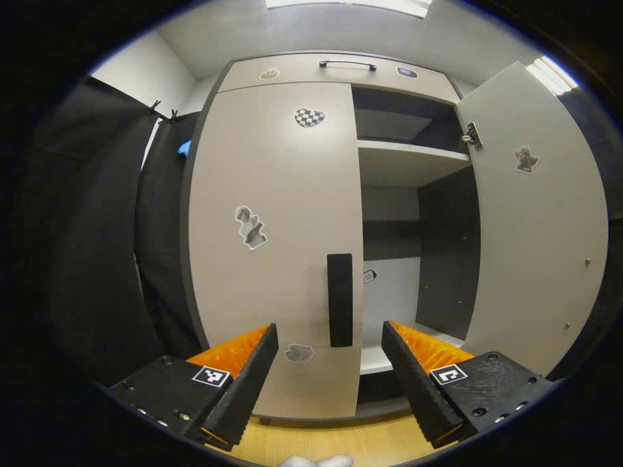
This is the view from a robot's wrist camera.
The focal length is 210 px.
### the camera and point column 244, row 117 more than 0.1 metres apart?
yep

